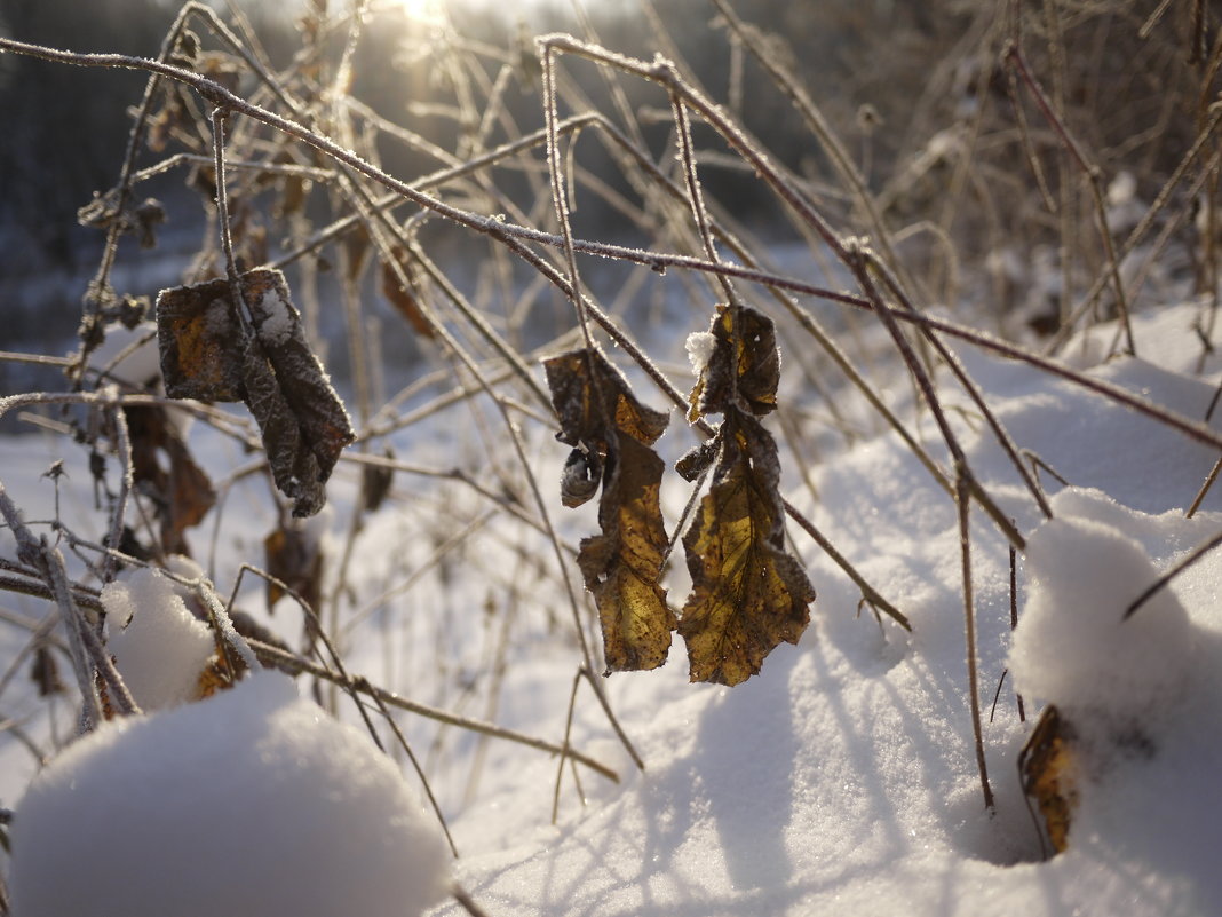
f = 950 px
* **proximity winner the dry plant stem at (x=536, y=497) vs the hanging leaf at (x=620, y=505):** the hanging leaf
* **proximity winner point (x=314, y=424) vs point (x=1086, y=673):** point (x=1086, y=673)
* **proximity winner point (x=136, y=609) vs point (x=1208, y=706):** point (x=1208, y=706)
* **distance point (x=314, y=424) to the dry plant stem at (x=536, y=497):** 10.0 centimeters
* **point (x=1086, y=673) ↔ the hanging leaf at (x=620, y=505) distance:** 10.8 centimeters
